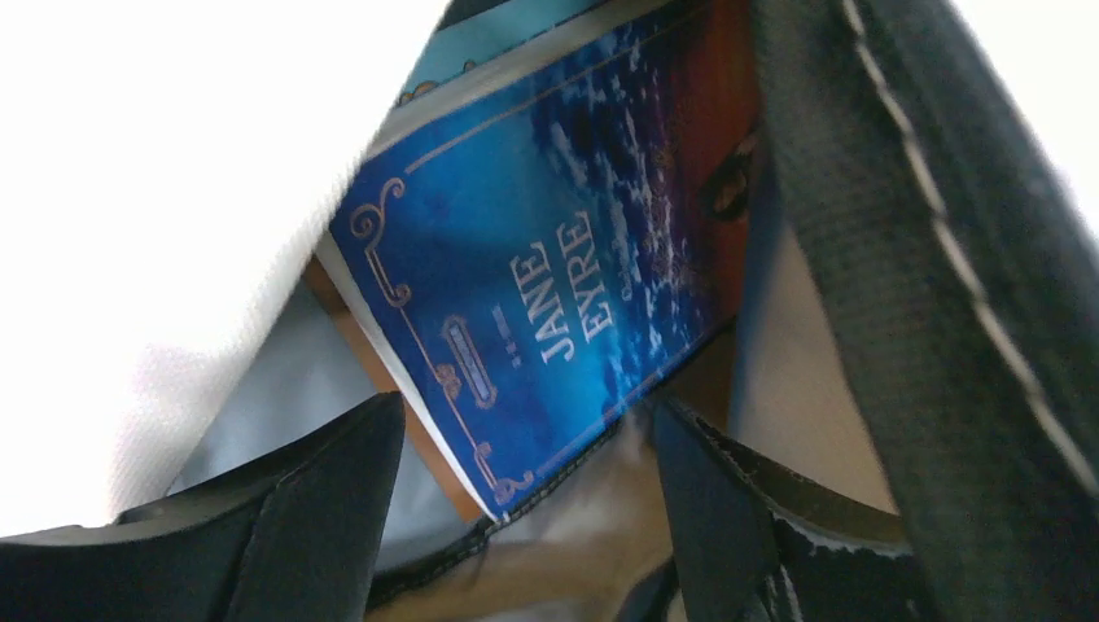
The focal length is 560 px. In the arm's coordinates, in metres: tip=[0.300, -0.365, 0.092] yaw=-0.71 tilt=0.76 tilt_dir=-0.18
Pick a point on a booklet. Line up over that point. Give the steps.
Booklet: at (532, 246)
Where the gripper would land: (461, 353)
Offset right in the image ≈ 0.026 m
Offset up in the image ≈ 0.029 m
Image right, in the arm's axes = (cos(yaw), sin(yaw)) = (cos(-0.71), sin(-0.71)) = (0.758, -0.652)
Image up, in the arm's axes = (-sin(yaw), cos(yaw)) = (0.652, 0.758)
Move = offset right × image right + offset up × image up = 0.026 × (0.758, -0.652) + 0.029 × (0.652, 0.758) = (0.039, 0.005) m
Target = tip + move = (0.300, -0.365) + (0.039, 0.005) = (0.339, -0.360) m
Distance to move = √(0.039² + 0.005²) = 0.039 m
Lined up before the move (within 0.02 m)? 0.039 ≥ 0.02, so no
